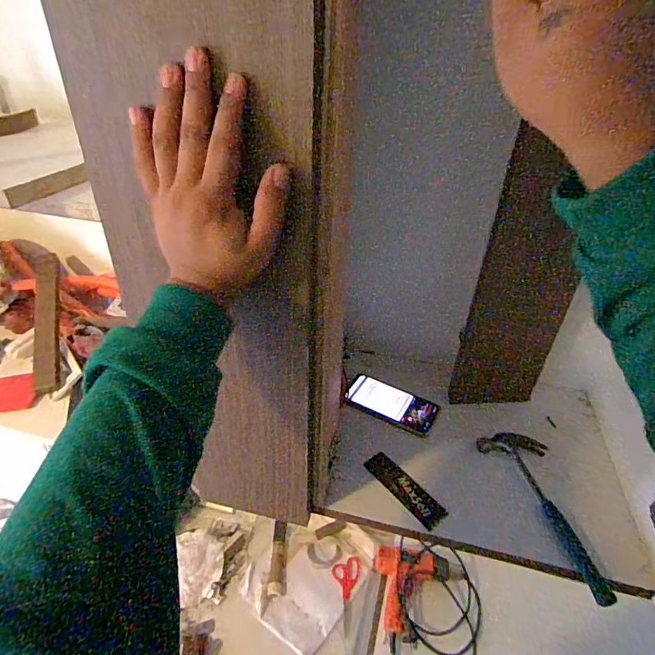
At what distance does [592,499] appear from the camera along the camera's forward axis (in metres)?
0.680

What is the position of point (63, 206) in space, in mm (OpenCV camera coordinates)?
(-283, -131, 450)

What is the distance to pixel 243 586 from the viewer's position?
107.2 cm

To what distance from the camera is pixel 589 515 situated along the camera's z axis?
681 millimetres

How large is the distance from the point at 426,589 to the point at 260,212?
3.445 feet

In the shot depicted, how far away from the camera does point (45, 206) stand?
17.37 inches

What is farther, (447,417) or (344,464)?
(447,417)

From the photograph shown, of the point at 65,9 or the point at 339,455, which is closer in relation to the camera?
the point at 65,9

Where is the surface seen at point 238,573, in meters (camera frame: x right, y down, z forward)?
(-0.231, 0.638, 1.095)

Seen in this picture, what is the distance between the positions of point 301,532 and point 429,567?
0.354 m

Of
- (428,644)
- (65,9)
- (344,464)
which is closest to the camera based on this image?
(65,9)

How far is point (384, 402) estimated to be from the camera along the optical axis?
0.732 meters

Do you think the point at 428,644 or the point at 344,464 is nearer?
the point at 344,464

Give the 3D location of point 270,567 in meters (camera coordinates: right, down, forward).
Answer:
(-0.151, 0.633, 1.113)

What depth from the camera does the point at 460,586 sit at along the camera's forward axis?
3.360ft

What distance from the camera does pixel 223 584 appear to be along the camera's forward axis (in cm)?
107.5

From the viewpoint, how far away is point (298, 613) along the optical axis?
1.047 metres

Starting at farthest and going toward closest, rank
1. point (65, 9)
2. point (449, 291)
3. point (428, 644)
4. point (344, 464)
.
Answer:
1. point (428, 644)
2. point (449, 291)
3. point (344, 464)
4. point (65, 9)

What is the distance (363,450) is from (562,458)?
1.145 ft

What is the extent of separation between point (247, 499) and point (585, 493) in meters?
0.550

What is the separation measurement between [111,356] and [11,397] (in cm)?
61.5

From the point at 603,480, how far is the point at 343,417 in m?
0.428

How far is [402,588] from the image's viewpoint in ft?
3.306
